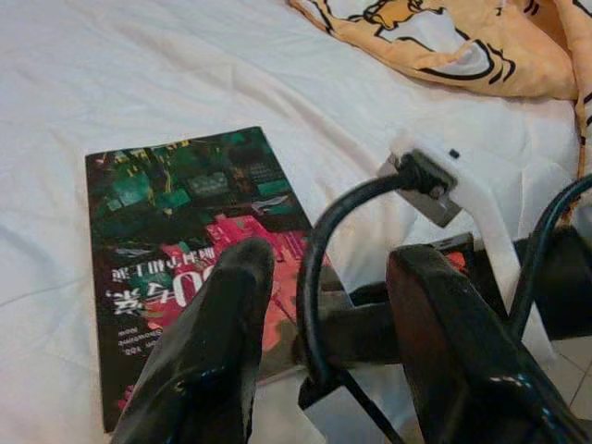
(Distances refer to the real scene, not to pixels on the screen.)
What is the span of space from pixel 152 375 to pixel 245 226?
0.18 metres

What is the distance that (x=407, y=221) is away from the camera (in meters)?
0.28

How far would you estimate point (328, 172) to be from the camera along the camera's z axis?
29.5cm

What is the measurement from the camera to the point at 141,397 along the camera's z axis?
0.06m

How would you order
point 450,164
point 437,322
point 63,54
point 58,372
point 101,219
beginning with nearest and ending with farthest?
point 437,322 < point 450,164 < point 58,372 < point 101,219 < point 63,54

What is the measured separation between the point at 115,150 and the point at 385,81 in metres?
0.26

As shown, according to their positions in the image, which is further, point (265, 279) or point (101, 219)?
point (101, 219)

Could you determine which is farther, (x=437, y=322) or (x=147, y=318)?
(x=147, y=318)

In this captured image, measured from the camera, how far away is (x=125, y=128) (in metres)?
0.30

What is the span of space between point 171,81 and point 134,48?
0.254 feet

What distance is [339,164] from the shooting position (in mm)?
302

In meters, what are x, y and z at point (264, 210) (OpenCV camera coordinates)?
(-0.025, -0.009, 0.255)

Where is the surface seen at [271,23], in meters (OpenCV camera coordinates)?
(-0.036, -0.237, 0.441)

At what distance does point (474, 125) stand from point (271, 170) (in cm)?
21.3

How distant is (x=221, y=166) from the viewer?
277 mm

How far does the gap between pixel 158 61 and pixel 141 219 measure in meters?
0.21

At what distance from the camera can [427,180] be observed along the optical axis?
0.14m

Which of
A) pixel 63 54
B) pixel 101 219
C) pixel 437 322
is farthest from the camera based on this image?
pixel 63 54

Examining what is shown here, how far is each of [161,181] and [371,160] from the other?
0.16m

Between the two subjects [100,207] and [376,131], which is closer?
[100,207]

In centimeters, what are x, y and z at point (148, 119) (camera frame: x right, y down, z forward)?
(-12.7, -8.7, 31.0)

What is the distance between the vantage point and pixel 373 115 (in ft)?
1.14

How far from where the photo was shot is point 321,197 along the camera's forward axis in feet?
0.91
